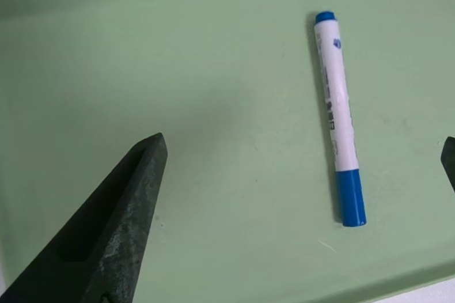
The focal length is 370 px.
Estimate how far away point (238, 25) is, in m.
0.250
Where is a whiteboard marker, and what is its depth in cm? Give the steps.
Position in the image: (326, 23)
Edge pixels: (324, 11), (355, 226)
Span in the image = √((355 - 324)² + (226 - 11)²) = 217 px
Actual span ≈ 14.3 cm
Distance from the camera = focal length × actual span / span in the image = 370 × 14.3 / 217 = 24.4 cm
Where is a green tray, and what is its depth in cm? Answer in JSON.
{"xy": [124, 45], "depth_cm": 23.6}
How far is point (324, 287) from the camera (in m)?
0.257
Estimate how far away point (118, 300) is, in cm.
8.1
